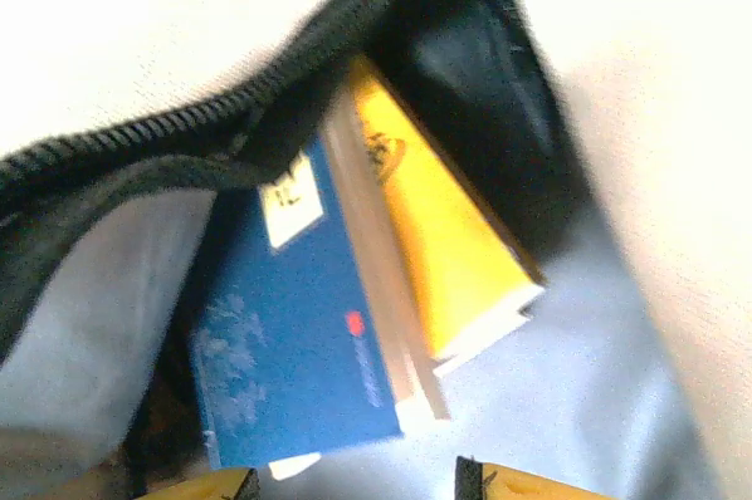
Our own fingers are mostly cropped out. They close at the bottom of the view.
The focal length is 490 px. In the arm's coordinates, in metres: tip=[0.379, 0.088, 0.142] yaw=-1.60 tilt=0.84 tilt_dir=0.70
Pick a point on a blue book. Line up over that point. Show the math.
Blue book: at (288, 341)
Where the gripper would land: (550, 426)
Offset right in the image ≈ -0.077 m
Offset up in the image ≈ 0.035 m
Image right, in the arm's axes = (cos(yaw), sin(yaw)) = (cos(-1.60), sin(-1.60)) = (-0.029, -1.000)
Image up, in the arm's axes = (-sin(yaw), cos(yaw)) = (1.000, -0.029)
Move = offset right × image right + offset up × image up = -0.077 × (-0.029, -1.000) + 0.035 × (1.000, -0.029) = (0.037, 0.076) m
New position = tip + move = (0.379, 0.088) + (0.037, 0.076) = (0.416, 0.164) m
Length of the move = √(0.037² + 0.076²) = 0.085 m
Lined up before the move (within 0.02 m)? 0.085 ≥ 0.02, so no
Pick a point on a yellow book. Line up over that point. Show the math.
Yellow book: at (444, 251)
Where the gripper would land: (550, 426)
Offset right in the image ≈ -0.014 m
Offset up in the image ≈ 0.062 m
Image right, in the arm's axes = (cos(yaw), sin(yaw)) = (cos(-1.60), sin(-1.60)) = (-0.029, -1.000)
Image up, in the arm's axes = (-sin(yaw), cos(yaw)) = (1.000, -0.029)
Move = offset right × image right + offset up × image up = -0.014 × (-0.029, -1.000) + 0.062 × (1.000, -0.029) = (0.062, 0.012) m
New position = tip + move = (0.379, 0.088) + (0.062, 0.012) = (0.441, 0.100) m
Length of the move = √(0.062² + 0.012²) = 0.063 m
Lined up before the move (within 0.02 m)? 0.063 ≥ 0.02, so no
